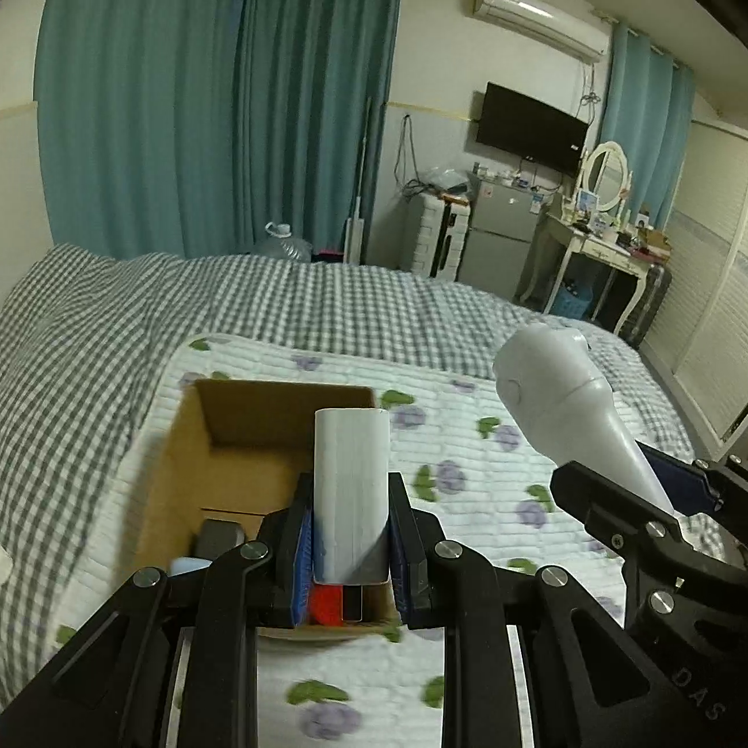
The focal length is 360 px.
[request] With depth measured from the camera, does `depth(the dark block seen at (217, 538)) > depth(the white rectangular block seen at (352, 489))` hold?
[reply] yes
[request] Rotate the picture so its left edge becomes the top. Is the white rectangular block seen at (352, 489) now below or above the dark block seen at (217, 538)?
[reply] below
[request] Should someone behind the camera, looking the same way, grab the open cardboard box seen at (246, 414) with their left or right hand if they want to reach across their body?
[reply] right
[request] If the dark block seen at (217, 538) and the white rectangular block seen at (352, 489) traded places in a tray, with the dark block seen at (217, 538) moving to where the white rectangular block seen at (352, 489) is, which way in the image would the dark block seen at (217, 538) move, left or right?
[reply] right
